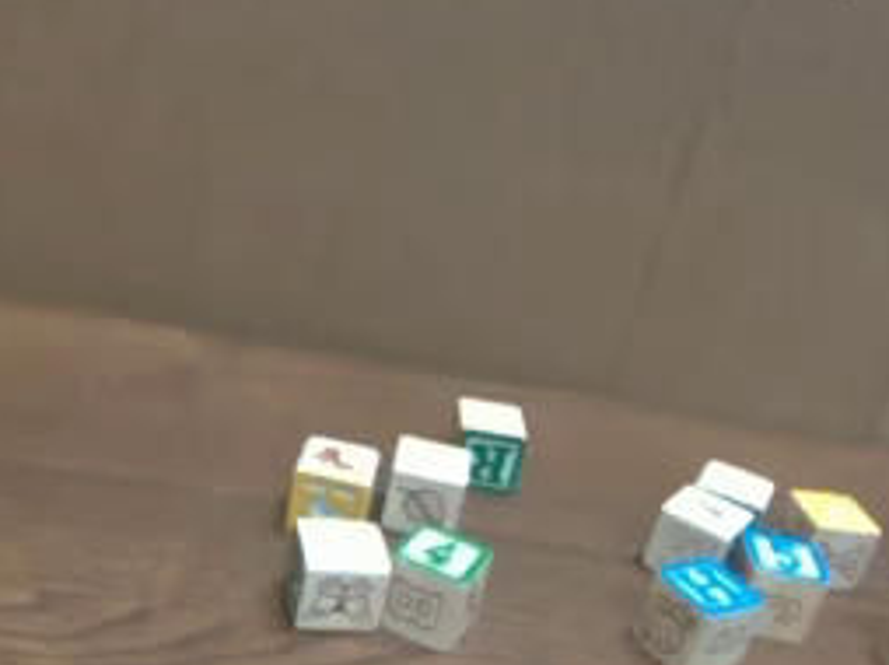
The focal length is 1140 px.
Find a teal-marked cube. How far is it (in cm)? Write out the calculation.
Position in the image: (495, 435)
Edges: (493, 404), (493, 491)
Apparent span = 491 − 404 = 87 px
Real span ≈ 3.9 cm
Distance from the camera = focal length × real span ÷ apparent span = 1140 × 3.9 ÷ 87 = 51.1 cm
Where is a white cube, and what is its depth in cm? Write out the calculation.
Position in the image: (341, 565)
Edges: (336, 627), (343, 519)
Apparent span = √((343 − 336)² + (627 − 519)²) = 108 px
Real span ≈ 3.8 cm
Distance from the camera = focal length × real span ÷ apparent span = 1140 × 3.8 ÷ 108 = 40.1 cm
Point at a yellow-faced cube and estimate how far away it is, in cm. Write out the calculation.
Position in the image: (813, 516)
Edges: (791, 490), (867, 566)
Apparent span = √((867 − 791)² + (566 − 490)²) = 107 px
Real span ≈ 4.4 cm
Distance from the camera = focal length × real span ÷ apparent span = 1140 × 4.4 ÷ 107 = 46.9 cm
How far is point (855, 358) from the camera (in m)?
0.616
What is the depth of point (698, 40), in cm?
54.3
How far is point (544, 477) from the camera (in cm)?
53.7
